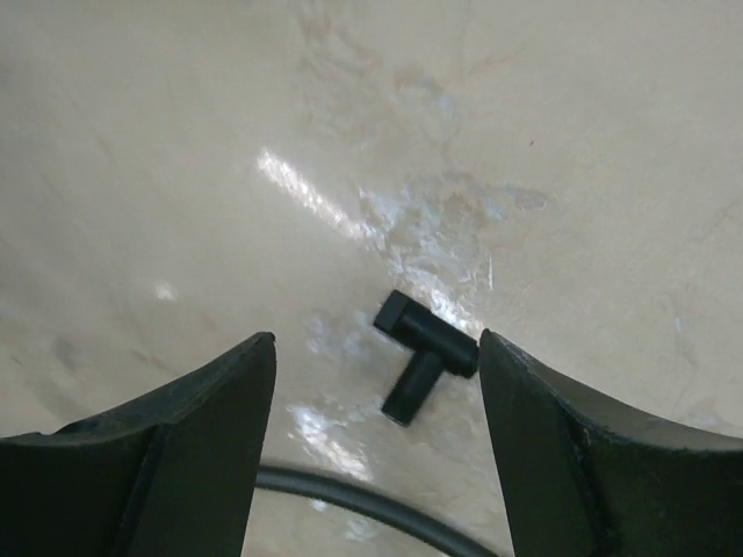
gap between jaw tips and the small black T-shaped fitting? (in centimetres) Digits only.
11.2
